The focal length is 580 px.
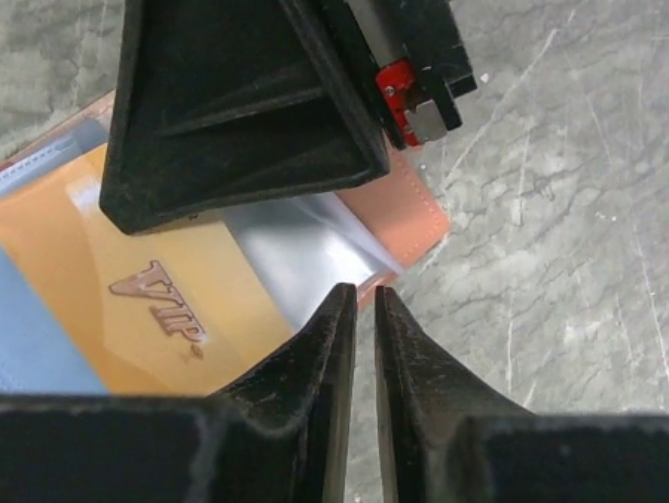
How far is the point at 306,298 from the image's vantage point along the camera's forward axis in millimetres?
203

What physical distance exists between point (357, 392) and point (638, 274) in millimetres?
157

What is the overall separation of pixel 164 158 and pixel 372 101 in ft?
0.179

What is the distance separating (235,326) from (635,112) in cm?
21.6

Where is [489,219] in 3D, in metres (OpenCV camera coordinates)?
(0.065, -0.013, 0.238)

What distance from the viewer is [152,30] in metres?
0.122

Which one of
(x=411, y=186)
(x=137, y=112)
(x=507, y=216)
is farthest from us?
(x=507, y=216)

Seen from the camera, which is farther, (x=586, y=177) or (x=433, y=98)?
(x=586, y=177)

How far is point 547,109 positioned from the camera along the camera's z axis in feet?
0.814

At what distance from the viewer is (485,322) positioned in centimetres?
24.0

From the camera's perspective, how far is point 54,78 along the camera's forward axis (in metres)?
0.174

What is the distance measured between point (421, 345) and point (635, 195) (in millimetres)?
216

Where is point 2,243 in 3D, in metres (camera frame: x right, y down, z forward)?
(-0.088, -0.002, 0.160)

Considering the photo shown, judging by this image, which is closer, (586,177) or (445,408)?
(445,408)

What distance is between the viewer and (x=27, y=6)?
0.170 m

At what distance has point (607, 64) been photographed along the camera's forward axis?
0.261 metres

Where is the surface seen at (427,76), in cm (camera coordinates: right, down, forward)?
(1.8, -3.3, 10.9)

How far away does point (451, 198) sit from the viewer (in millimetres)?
231

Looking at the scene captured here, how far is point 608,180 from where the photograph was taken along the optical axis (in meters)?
0.265

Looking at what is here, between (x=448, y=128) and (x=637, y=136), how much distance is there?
20.0cm

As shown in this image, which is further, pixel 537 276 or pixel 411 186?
pixel 537 276

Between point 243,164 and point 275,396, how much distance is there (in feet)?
0.238

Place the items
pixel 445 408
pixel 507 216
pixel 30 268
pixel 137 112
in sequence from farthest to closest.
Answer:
1. pixel 507 216
2. pixel 30 268
3. pixel 137 112
4. pixel 445 408
